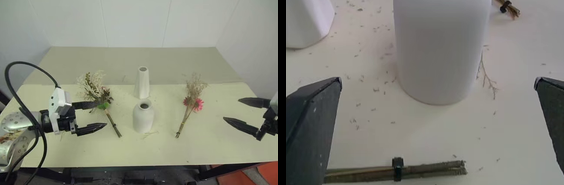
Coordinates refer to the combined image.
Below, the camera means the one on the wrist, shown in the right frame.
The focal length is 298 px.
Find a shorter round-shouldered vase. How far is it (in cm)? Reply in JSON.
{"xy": [440, 16], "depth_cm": 20.3}
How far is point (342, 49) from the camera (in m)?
0.324
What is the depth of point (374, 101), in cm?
27.4
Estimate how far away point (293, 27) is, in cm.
30.2
